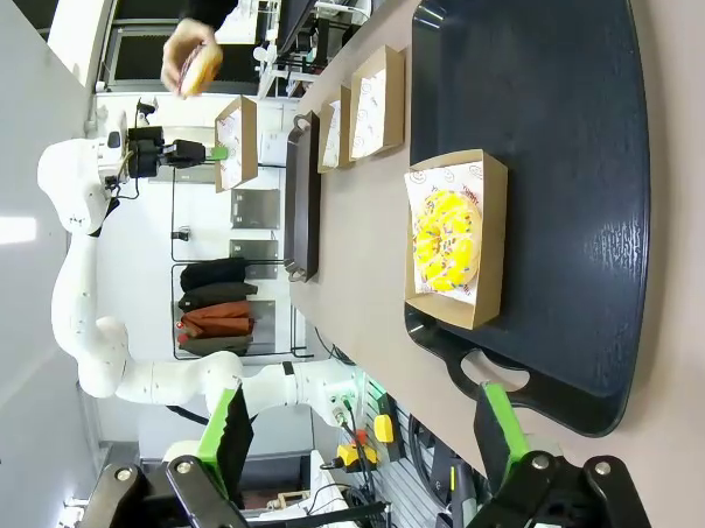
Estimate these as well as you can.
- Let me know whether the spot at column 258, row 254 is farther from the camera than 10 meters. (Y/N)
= N.
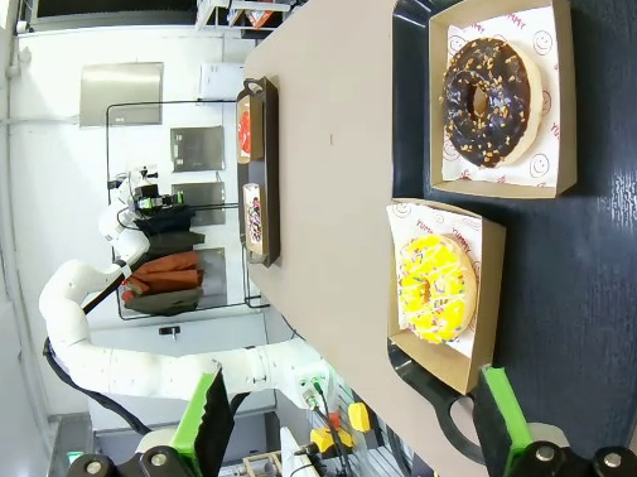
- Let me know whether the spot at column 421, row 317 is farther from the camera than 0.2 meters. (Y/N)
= Y.
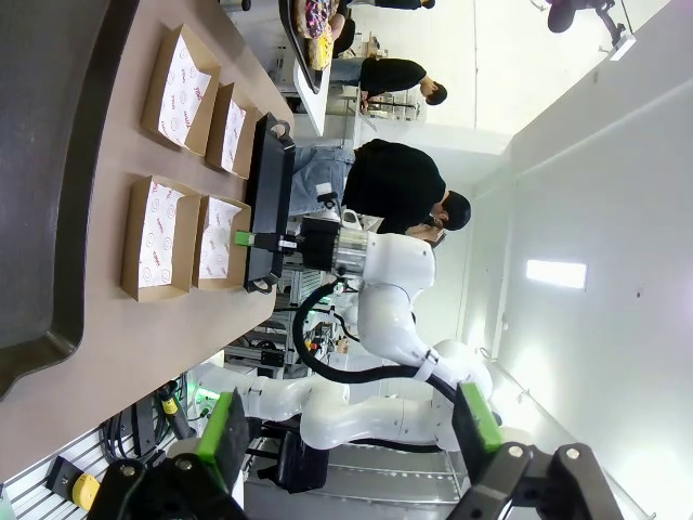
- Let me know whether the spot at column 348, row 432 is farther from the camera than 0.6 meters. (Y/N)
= Y.
